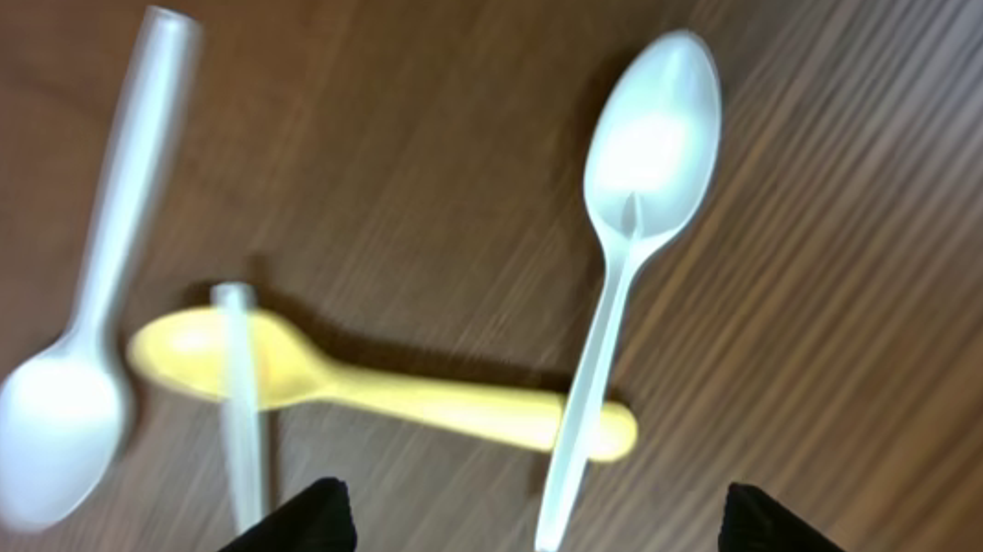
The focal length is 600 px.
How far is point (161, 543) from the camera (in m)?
0.212
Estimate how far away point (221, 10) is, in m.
0.169
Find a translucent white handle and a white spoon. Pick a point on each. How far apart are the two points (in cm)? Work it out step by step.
Translucent white handle: at (150, 111), depth ~ 17.5 cm
White spoon: at (658, 133), depth ~ 17.2 cm
Offset in the image plane ~ 15.0 cm
Depth offset = 17.5 - 17.2 = 0.3 cm
Straight-line distance = sqrt(offset in the image plane**2 + depth offset**2) = sqrt(15.0**2 + 0.3**2) = 15.0 cm
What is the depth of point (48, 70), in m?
0.172
